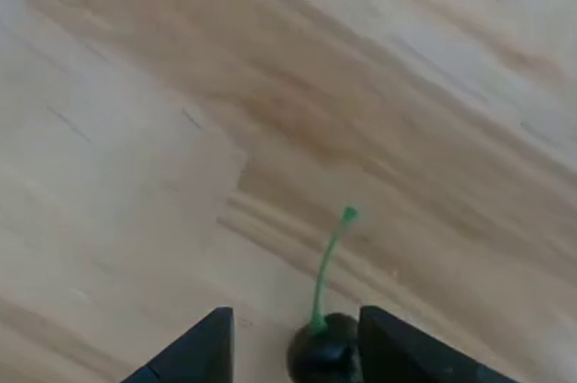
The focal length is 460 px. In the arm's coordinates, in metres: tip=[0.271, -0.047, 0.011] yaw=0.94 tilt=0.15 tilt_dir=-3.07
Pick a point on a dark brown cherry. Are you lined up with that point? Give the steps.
Dark brown cherry: pixel (328, 366)
Spot straight below the gripper: (303, 291)
Offset right in the image: about 0.007 m
Offset up in the image: about -0.018 m
Image right, in the arm's axes = (cos(yaw), sin(yaw)) = (cos(0.94), sin(0.94)) = (0.590, 0.808)
Image up, in the arm's axes = (-sin(yaw), cos(yaw)) = (-0.808, 0.590)
Move = offset right * image right + offset up * image up = 0.007 * (0.590, 0.808) + (-0.018) * (-0.808, 0.590) = (0.019, -0.005) m
New position = tip + move = (0.271, -0.047) + (0.019, -0.005) = (0.290, -0.052) m
Distance to move = sqrt(0.019^2 + (-0.005)^2) = 0.01965 m
Lined up (within 0.02 m)? 0.01965 < 0.02, so yes
